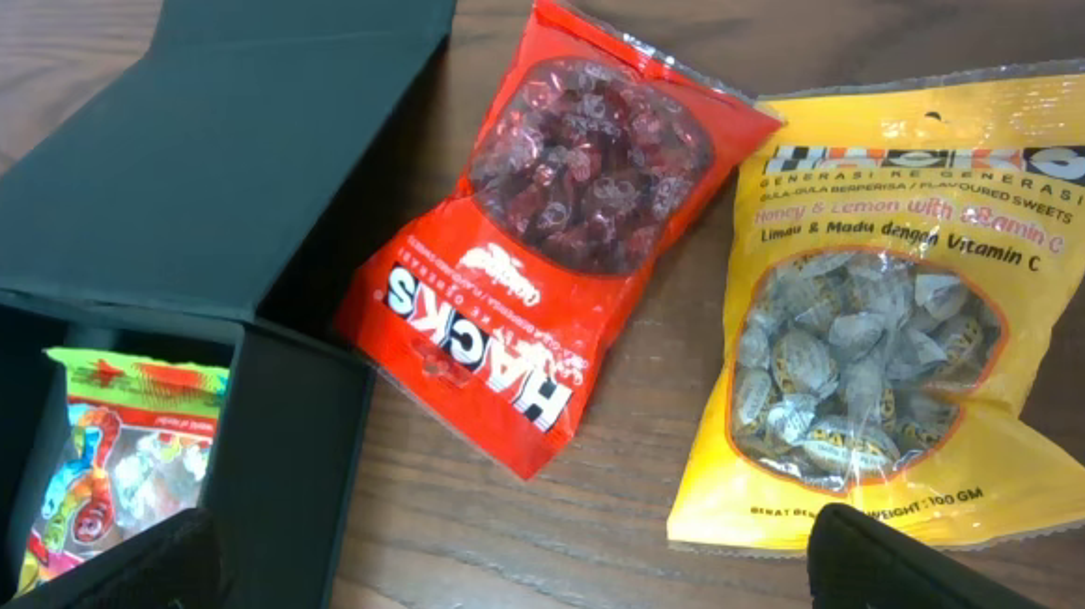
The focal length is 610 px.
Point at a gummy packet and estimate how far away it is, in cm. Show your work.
Position in the image: (488, 305)
Edge pixels: (430, 406), (663, 54)
Apparent size = √((663 − 430)² + (406 − 54)²) = 422 px
Physical size ≈ 16.2 cm
Distance from the camera = focal length × physical size / apparent size = 610 × 16.2 / 422 = 23.4 cm
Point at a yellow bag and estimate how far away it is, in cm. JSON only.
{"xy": [925, 193], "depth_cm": 18.6}
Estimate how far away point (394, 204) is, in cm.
28.4
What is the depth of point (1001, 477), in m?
0.159
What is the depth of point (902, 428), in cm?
17.4
